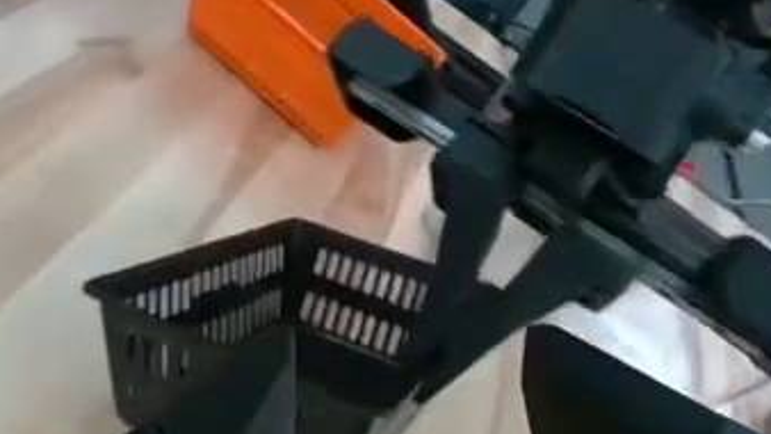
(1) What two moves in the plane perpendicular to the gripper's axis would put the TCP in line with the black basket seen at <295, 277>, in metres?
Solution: Left 0.039 m / down 0.073 m.
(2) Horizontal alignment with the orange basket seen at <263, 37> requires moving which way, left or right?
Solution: Left.
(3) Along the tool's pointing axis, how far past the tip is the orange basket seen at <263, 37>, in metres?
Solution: 0.385 m.
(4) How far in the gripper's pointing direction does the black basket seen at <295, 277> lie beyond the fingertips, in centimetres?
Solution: 20.4 cm.
